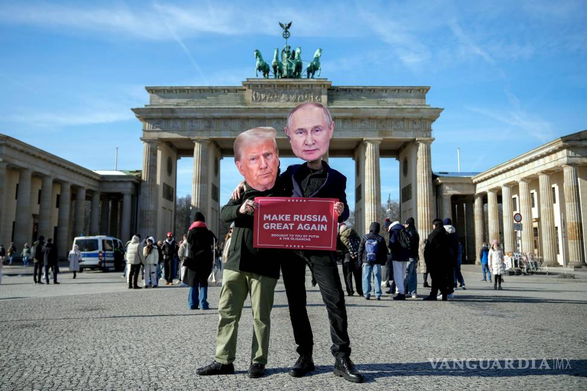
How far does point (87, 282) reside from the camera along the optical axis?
59.7 ft

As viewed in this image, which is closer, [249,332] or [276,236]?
[276,236]

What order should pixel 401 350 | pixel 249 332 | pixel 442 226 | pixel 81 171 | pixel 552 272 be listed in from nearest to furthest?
pixel 401 350
pixel 249 332
pixel 442 226
pixel 552 272
pixel 81 171

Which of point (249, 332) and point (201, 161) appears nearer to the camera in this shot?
point (249, 332)

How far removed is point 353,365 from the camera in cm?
401

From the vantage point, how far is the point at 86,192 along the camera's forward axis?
46.7m

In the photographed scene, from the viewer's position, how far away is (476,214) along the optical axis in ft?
147

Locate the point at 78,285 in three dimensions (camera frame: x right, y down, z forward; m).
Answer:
(-8.20, 3.42, 16.88)

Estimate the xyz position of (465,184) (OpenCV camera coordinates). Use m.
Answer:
(17.62, -1.08, 45.16)

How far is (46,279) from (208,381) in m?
15.9

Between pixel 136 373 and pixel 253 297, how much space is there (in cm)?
129

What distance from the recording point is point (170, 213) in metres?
47.6

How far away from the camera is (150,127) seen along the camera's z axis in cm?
4253

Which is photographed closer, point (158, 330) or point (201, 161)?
point (158, 330)

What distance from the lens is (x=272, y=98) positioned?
141 ft

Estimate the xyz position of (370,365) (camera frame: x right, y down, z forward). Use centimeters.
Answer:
(77, 171, 443)

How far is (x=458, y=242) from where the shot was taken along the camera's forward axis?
1404cm

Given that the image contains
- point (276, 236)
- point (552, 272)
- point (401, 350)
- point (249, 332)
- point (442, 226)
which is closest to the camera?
point (276, 236)

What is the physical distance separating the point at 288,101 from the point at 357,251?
32206 millimetres

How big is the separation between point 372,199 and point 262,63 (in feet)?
58.8

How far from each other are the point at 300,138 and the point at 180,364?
2578mm

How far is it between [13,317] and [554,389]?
8.54 metres

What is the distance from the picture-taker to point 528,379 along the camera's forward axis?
3939mm
